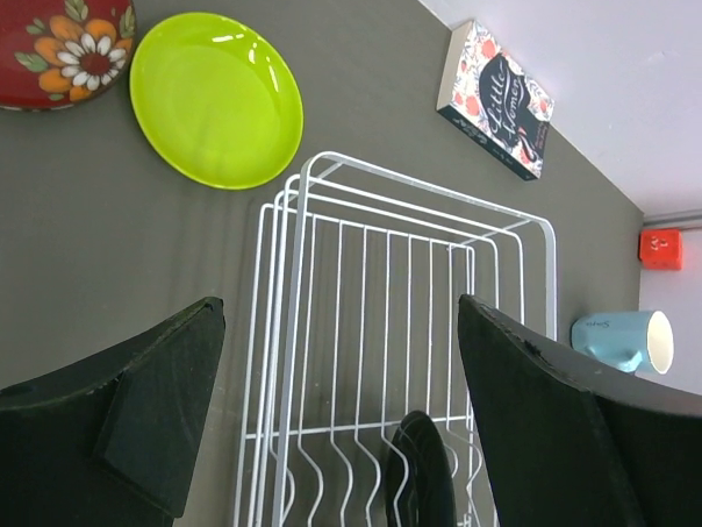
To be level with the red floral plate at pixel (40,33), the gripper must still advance 235 mm.
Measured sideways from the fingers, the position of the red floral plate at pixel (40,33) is 212 mm to the left.
